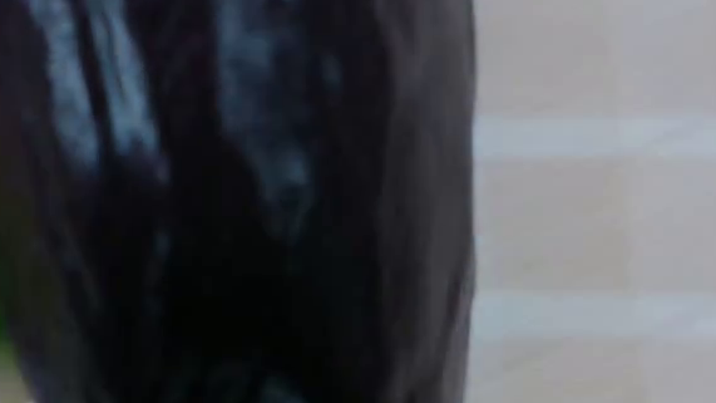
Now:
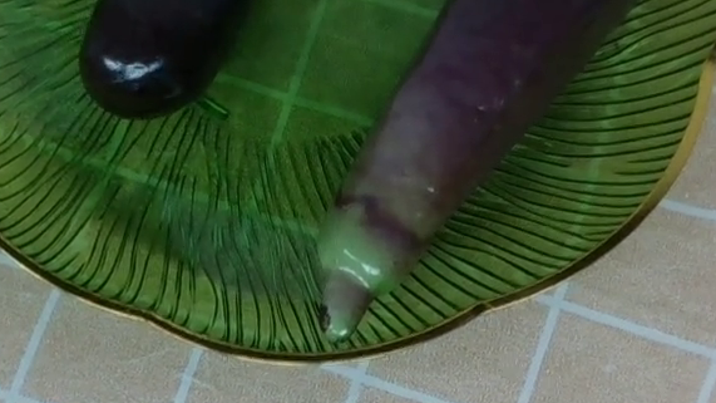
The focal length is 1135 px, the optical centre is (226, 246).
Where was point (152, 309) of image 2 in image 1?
out of view
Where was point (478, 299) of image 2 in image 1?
out of view
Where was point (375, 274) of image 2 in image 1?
out of view
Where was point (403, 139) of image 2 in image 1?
out of view
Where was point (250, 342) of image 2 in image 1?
out of view
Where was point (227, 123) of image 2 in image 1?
out of view
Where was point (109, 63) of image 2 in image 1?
out of view
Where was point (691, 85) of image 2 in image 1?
out of view
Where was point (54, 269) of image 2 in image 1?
out of view
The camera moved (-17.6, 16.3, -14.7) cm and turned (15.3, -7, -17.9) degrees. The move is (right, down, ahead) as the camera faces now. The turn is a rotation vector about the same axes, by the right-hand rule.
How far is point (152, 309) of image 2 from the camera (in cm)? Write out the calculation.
Match in image 1: out of view, so can't triangulate
Estimated depth ≈ 32.9 cm
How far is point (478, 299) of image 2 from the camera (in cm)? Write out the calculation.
Match in image 1: out of view, so can't triangulate
Estimated depth ≈ 32.3 cm
